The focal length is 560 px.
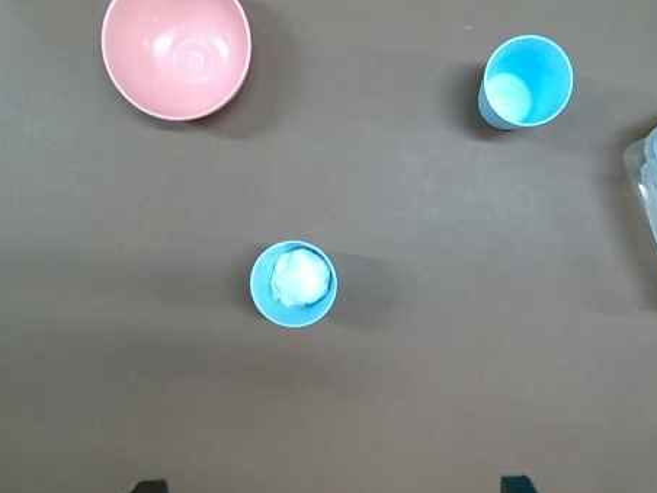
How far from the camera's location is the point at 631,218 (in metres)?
0.550

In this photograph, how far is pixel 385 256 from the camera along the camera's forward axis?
0.573 m

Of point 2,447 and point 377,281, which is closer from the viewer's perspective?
point 377,281

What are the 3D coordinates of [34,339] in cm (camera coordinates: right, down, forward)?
(-30.6, 9.8, 60.6)

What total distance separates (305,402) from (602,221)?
0.358 meters

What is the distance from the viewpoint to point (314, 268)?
552 millimetres

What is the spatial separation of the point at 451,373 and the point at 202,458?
10.99 inches

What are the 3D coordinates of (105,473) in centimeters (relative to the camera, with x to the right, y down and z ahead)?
(-23.8, 24.3, 60.7)

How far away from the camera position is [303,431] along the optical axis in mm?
587

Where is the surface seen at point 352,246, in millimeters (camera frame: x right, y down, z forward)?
(25, 1, 575)

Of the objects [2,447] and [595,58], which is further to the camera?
[2,447]

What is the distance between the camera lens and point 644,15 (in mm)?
541

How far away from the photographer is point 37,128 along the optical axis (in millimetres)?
596

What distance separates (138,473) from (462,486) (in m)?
0.347

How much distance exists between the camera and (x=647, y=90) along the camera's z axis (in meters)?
0.544

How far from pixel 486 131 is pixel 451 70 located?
2.73 inches

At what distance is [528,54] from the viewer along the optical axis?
50.3cm

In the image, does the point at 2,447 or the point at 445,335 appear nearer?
the point at 445,335

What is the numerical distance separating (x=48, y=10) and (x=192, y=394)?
0.410 metres

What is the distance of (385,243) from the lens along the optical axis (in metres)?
0.572

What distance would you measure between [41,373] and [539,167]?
559 mm
